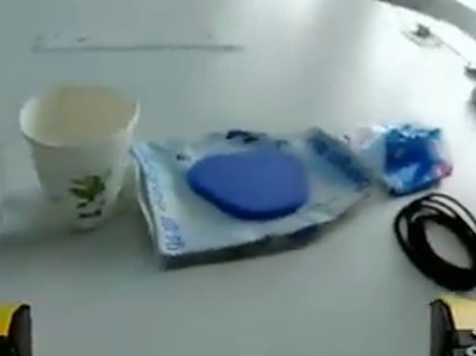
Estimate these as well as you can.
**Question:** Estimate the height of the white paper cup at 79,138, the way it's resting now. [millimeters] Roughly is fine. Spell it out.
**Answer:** eighty-two millimetres

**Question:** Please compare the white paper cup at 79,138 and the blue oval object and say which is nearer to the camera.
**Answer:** the white paper cup

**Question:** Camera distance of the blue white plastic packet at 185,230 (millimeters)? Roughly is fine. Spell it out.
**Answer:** two hundred fifty-two millimetres

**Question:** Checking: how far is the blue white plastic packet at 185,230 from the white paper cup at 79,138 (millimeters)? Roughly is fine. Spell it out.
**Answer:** ninety-nine millimetres

